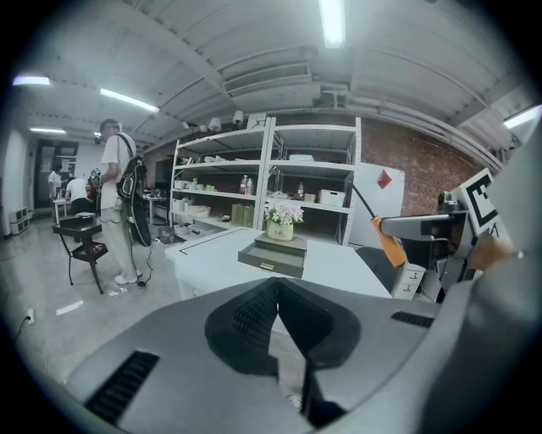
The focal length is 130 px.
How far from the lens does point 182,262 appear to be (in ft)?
1.209

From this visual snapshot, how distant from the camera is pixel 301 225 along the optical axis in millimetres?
1948

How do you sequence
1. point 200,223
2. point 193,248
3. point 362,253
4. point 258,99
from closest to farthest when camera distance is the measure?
1. point 193,248
2. point 362,253
3. point 258,99
4. point 200,223

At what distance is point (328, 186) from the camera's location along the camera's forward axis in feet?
5.720

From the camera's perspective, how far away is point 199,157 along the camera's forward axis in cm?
183.7

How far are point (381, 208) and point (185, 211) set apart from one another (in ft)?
9.233

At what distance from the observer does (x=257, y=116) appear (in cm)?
141.9

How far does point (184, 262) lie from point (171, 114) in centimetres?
376.6

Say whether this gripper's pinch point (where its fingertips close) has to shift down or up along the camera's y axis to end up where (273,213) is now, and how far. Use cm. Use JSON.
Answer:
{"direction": "up", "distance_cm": 6.6}

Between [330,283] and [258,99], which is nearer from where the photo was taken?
[330,283]

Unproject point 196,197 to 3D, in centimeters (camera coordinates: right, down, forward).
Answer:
(-163.6, -39.2, 248.1)

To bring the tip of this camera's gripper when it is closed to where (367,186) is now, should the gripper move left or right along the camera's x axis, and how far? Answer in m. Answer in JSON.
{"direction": "right", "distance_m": 0.942}

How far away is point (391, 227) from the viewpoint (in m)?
0.144

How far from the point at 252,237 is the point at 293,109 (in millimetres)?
2080

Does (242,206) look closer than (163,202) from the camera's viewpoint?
Yes

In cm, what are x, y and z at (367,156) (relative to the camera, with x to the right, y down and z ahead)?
(141.0, -88.8, 153.6)

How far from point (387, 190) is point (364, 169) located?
318 millimetres

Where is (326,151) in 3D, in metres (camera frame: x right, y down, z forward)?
(0.793, -0.960, 1.689)

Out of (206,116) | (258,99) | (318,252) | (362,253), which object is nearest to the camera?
(318,252)

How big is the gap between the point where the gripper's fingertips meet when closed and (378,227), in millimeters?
175

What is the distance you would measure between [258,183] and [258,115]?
94.6cm

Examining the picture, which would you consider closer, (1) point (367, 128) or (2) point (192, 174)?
(1) point (367, 128)

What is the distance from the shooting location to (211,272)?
1.161ft

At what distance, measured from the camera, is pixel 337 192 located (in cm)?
117.8

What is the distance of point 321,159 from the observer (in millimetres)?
1745

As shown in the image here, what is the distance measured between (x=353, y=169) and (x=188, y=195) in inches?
108.96

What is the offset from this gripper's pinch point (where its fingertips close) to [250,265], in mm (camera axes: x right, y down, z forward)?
(-87, 120, 318)
